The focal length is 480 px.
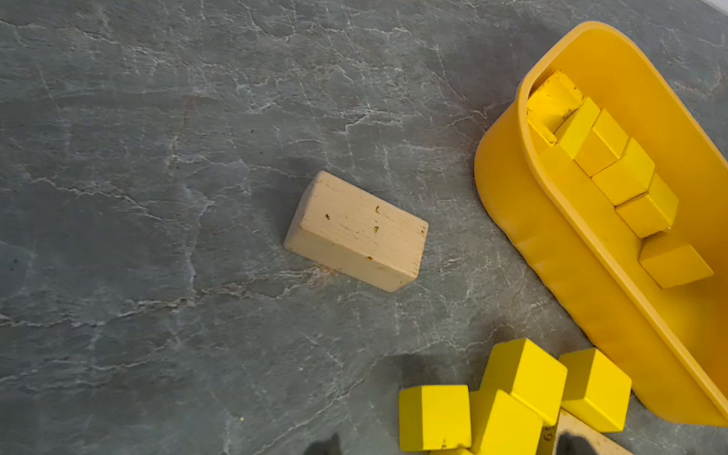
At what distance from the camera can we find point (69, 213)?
0.214 meters

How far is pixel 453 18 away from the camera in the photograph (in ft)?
1.108

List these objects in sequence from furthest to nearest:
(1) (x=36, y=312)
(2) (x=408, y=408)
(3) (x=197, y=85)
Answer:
1. (3) (x=197, y=85)
2. (2) (x=408, y=408)
3. (1) (x=36, y=312)

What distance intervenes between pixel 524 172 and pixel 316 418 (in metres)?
0.151

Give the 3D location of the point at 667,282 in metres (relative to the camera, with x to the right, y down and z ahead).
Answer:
(0.227, 0.039, 0.332)

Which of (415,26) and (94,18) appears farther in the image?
(415,26)

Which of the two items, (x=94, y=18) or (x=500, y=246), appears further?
(x=500, y=246)

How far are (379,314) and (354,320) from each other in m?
0.014

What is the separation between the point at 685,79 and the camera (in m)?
0.459

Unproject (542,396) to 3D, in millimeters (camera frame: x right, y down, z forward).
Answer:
(90, 78, 234)

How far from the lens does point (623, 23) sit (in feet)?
1.441

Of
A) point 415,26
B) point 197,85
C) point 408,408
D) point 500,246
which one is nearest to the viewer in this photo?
point 408,408

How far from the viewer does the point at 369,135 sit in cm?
27.8

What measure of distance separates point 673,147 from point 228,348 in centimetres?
31.8

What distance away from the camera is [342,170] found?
265 millimetres

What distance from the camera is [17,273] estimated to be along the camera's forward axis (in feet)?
0.662

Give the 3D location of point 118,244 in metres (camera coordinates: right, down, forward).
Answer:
(-0.097, 0.005, 0.217)

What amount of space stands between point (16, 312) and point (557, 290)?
25.1cm

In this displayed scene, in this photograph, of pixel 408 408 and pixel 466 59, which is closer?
pixel 408 408

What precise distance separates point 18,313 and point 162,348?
0.049m

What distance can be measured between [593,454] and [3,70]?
0.826ft

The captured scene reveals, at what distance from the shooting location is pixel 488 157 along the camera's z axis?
273 millimetres

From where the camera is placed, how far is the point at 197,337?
216mm
